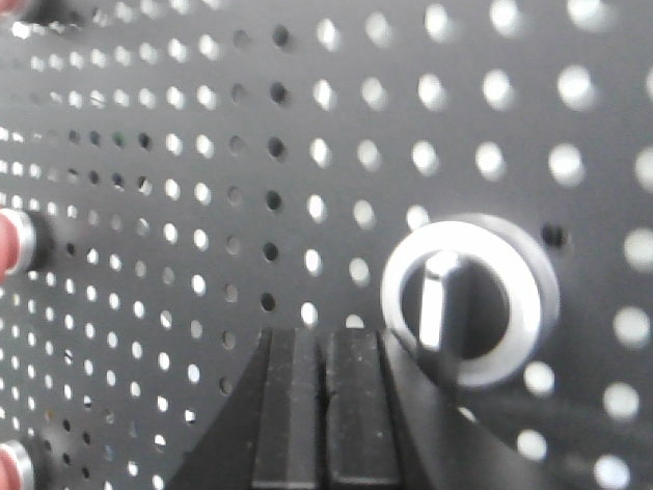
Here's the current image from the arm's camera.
Prompt: camera to the point at (345, 62) distance pls
[A] 9.0 in
[B] 2.2 in
[C] 5.6 in
[D] 3.5 in
Response: [C] 5.6 in

Prompt: distance from camera to the point at (96, 169)?
[A] 12.9 in
[B] 8.3 in
[C] 20.1 in
[D] 5.3 in
Response: [B] 8.3 in

Prompt: What's the straight distance from the point at (96, 169) over to the point at (564, 399)?
[A] 7.3 in
[B] 12.4 in
[C] 20.8 in
[D] 35.0 in
Response: [A] 7.3 in

Prompt: Need depth of the point at (103, 25) from the camera.
[A] 7.9 in
[B] 15.4 in
Response: [A] 7.9 in

Prompt: Under 4 in from the camera, the point at (280, 165)?
[A] Yes
[B] No
Response: [B] No

